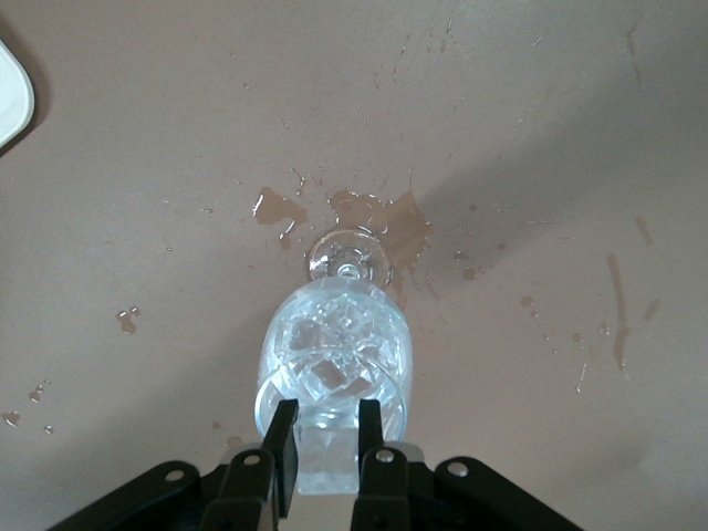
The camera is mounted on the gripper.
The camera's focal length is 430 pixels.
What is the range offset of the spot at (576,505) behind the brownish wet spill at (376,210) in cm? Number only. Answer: 8.9
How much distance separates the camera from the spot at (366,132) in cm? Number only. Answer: 32.8
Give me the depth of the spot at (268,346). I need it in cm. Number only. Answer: 18.6
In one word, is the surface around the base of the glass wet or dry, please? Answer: Wet
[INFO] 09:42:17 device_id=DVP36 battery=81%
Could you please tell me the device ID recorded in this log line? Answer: The device ID recorded is DVP36.
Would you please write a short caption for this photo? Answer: Robot gripper at a glass near spilled liquid
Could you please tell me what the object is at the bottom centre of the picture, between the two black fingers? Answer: It is a clear stemmed glass with a patterned surface.
